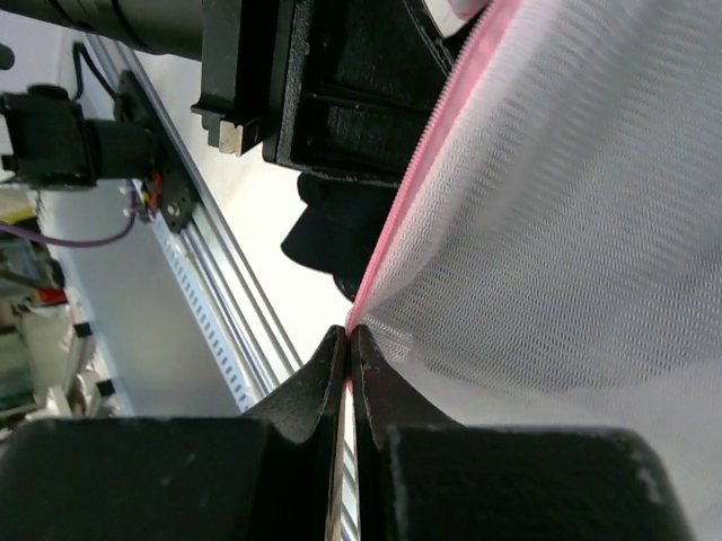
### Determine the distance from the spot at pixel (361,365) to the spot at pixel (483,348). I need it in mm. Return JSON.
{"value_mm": 67}

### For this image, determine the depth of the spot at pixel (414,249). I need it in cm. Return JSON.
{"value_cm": 13}

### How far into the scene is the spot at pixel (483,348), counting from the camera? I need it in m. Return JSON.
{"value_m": 0.15}

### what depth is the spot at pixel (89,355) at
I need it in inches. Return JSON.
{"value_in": 33}

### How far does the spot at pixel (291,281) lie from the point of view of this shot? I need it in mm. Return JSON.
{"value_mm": 371}

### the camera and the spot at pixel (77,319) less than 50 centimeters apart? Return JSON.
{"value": false}

